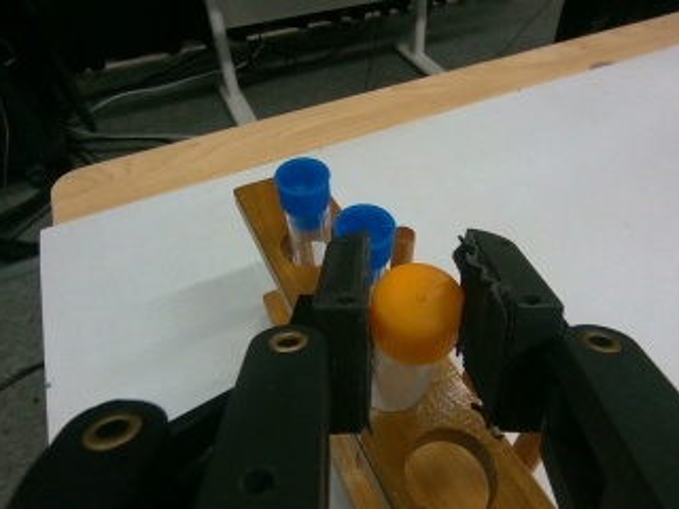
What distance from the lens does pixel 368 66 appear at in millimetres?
1822

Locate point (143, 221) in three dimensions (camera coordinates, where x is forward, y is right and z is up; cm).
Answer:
(31.7, -13.0, 2.2)

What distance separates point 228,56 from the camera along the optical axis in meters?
1.56

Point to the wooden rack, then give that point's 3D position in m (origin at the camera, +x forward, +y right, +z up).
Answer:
(444, 446), at (0.118, 0.027, -0.050)

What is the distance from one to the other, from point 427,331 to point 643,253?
0.25 metres

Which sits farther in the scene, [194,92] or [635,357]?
[194,92]

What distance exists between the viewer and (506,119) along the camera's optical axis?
1.259 ft

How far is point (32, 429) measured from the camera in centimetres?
89.9

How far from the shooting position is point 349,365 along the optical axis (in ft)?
0.26

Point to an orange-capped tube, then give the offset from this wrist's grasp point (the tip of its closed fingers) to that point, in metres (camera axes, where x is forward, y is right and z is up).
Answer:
[412, 319], offset (-0.026, -0.004, -0.005)

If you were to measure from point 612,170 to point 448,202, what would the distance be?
0.13 m

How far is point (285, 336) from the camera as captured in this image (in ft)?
0.24

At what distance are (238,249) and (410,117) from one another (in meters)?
0.22

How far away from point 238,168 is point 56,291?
0.533 ft

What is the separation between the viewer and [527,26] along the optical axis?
2.05m

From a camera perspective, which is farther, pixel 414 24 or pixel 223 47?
pixel 414 24

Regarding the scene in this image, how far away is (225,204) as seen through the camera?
0.33 meters

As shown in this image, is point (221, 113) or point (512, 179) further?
point (221, 113)

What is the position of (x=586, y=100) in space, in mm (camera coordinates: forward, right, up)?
(400, 224, 139)
